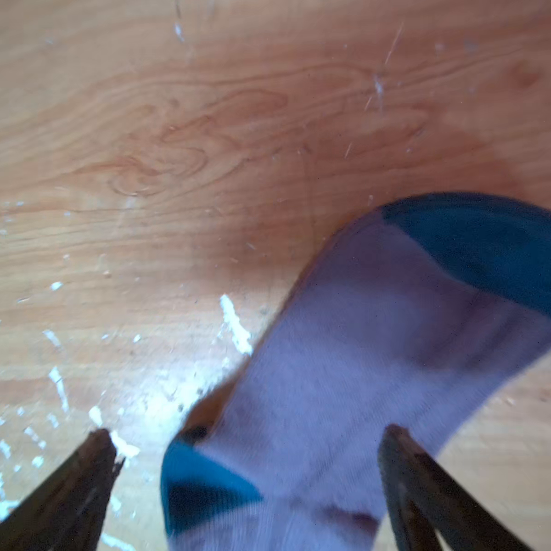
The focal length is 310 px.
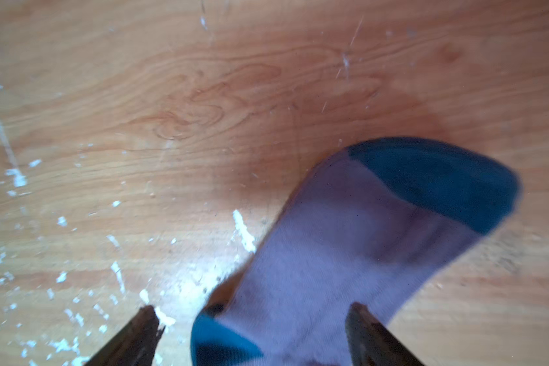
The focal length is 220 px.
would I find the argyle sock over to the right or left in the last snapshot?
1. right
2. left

1.

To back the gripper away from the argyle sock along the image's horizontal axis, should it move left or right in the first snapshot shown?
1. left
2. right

1.

